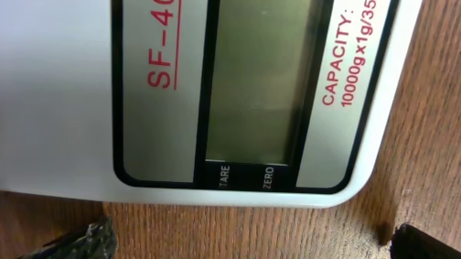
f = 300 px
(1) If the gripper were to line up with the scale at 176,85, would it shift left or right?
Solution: Left
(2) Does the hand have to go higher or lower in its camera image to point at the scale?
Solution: Up
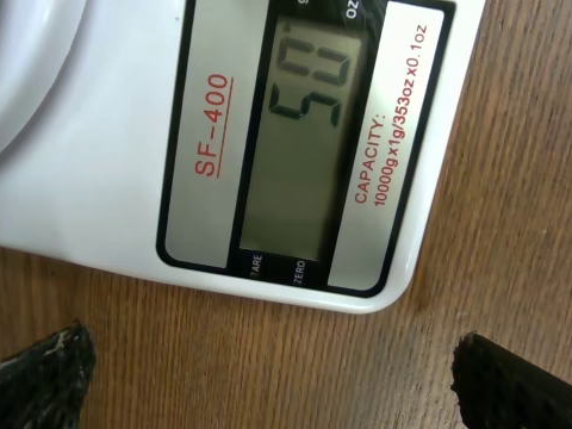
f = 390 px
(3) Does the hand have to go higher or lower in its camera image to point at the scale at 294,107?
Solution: Up
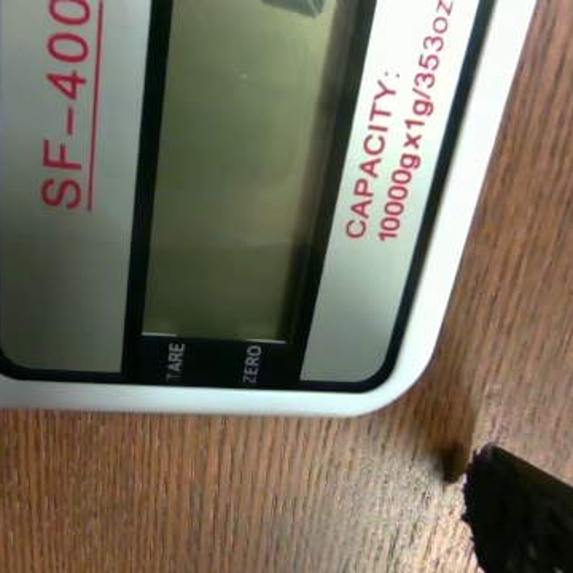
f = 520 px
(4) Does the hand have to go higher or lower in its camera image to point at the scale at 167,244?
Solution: Up
